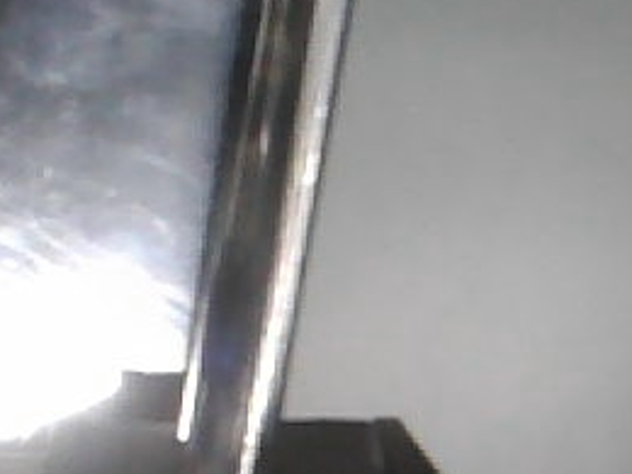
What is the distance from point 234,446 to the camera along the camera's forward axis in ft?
0.397

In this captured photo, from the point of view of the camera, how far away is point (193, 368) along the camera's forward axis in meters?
0.145

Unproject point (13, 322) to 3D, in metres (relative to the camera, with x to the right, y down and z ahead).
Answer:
(-0.037, 0.011, 0.145)

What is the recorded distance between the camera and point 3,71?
0.147 m

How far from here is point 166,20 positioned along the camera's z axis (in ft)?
0.490

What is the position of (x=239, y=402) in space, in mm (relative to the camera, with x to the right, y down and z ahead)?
(-8, 18, 128)

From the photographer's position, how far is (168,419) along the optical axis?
14.4 centimetres

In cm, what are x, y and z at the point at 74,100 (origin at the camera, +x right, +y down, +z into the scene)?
(-3.0, -1.7, 14.8)

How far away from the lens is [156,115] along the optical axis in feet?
0.489

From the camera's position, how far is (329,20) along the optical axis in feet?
0.475

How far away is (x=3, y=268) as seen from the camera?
145 mm

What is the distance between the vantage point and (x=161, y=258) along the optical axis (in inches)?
5.83
